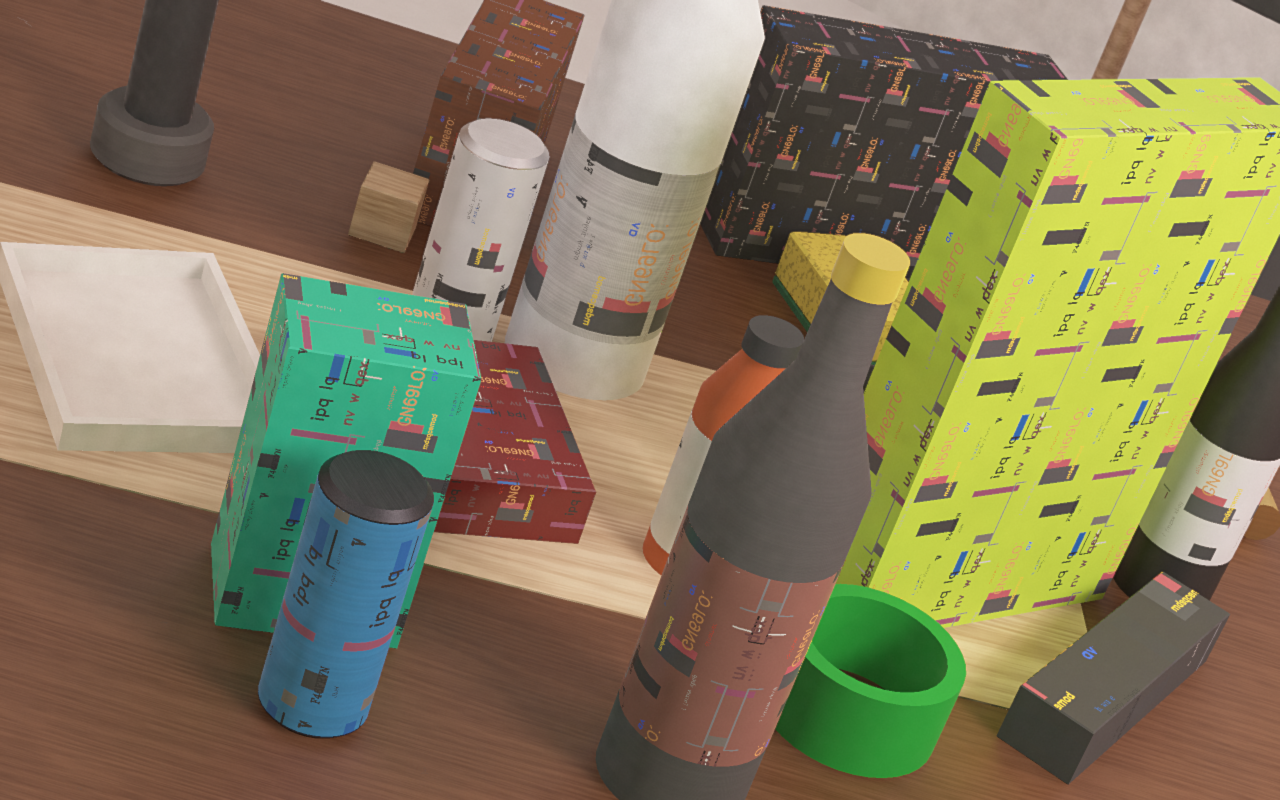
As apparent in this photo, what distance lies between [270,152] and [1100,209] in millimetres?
608

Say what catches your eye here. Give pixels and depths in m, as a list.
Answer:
- box [1112,677]: 1.378 m
- can [482,219]: 1.472 m

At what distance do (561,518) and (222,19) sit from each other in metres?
0.593

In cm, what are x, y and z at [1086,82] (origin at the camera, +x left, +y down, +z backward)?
(-22.4, -15.9, -130.1)

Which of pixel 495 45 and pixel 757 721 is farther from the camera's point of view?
pixel 495 45

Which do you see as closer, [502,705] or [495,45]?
[502,705]

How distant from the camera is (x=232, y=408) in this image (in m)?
1.404

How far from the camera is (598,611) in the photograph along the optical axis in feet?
4.444

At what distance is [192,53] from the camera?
5.113ft

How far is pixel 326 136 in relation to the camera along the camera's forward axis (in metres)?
1.709

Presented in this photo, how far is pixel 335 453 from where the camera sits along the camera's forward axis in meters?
1.206

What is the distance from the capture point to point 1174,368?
1404mm

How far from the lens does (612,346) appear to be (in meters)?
1.509

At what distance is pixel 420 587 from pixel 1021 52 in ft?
2.180

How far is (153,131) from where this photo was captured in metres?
1.572

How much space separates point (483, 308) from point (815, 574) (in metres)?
0.410

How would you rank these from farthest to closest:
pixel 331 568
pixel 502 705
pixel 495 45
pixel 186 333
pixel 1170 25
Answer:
pixel 1170 25 → pixel 495 45 → pixel 186 333 → pixel 502 705 → pixel 331 568

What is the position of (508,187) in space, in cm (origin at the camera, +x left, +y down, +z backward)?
(7.4, -12.0, -146.3)
